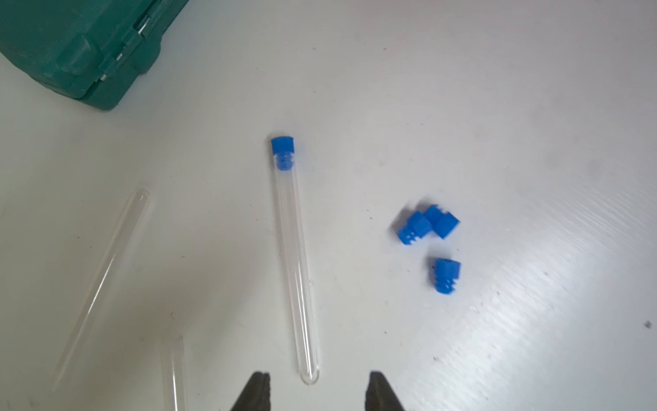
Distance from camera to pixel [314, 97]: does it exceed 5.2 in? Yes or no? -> Yes
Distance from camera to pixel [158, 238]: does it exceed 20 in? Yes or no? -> No
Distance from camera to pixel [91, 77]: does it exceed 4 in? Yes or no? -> Yes
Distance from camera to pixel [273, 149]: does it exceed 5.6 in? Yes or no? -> Yes
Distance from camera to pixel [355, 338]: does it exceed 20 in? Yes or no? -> No
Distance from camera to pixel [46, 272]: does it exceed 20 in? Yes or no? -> No
